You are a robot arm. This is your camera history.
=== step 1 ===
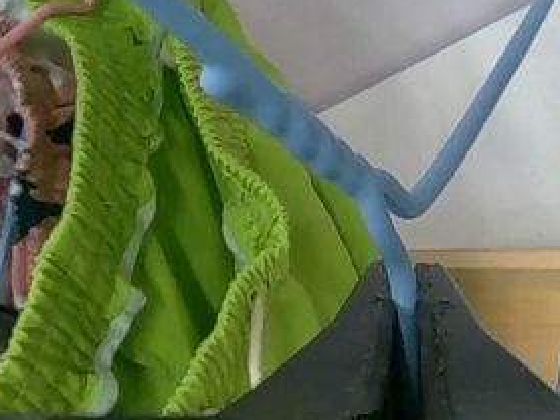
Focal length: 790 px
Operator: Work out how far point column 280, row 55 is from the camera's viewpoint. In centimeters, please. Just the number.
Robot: 68.3
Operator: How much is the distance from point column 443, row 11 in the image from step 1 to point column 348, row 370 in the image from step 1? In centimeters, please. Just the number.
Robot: 62.4
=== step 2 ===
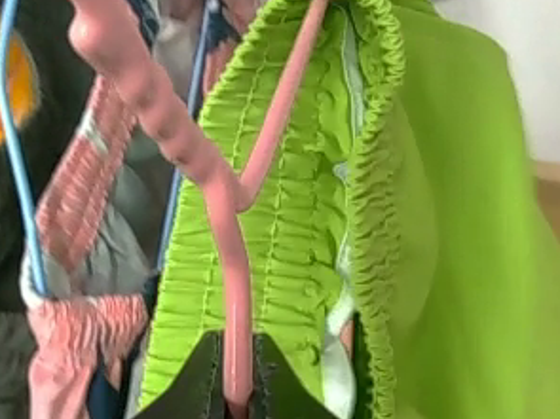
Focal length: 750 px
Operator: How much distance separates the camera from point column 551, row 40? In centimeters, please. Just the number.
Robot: 70.7
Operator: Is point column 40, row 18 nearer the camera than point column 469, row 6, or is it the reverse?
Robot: point column 40, row 18
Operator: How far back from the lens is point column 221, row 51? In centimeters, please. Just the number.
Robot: 35.5
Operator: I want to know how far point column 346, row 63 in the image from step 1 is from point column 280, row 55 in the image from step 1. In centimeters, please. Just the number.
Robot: 6.4
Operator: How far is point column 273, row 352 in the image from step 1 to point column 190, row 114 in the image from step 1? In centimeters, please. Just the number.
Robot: 11.9
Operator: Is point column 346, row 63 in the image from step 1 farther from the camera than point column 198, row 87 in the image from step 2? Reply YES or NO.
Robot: YES
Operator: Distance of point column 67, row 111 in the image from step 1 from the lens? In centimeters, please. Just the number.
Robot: 37.1
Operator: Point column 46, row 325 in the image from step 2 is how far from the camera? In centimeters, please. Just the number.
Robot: 25.3
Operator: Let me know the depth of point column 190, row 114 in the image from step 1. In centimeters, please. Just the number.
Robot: 35.6
